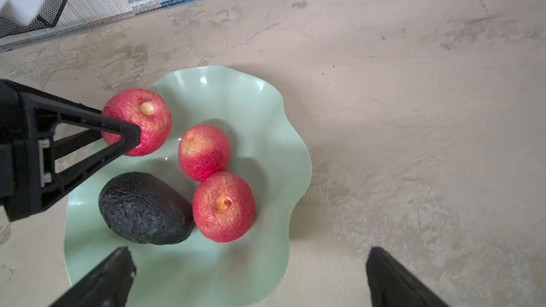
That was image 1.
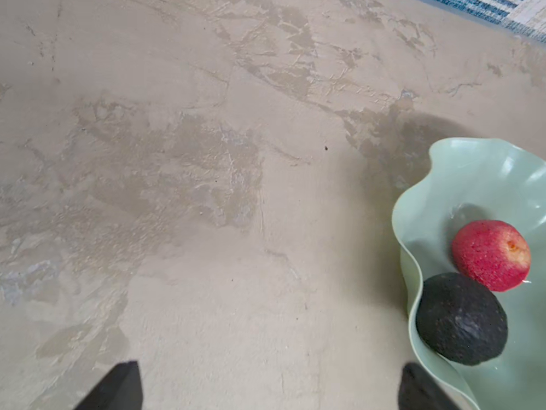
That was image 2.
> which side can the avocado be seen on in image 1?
left
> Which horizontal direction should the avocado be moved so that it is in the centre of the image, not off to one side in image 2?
left
